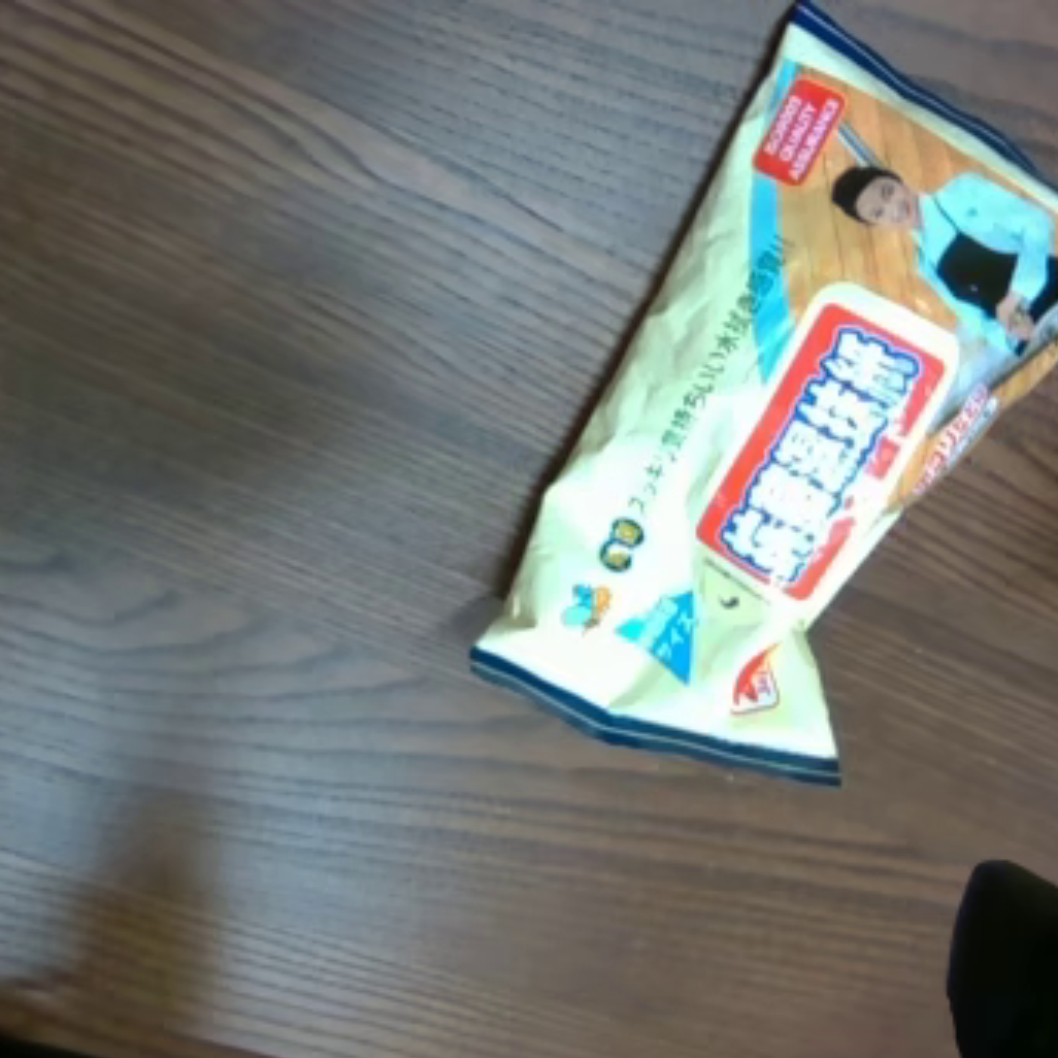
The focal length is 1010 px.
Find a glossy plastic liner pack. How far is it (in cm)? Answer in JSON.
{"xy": [889, 279], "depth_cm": 30.2}
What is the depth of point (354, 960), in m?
0.402
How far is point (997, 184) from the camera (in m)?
0.307
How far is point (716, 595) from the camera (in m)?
0.329
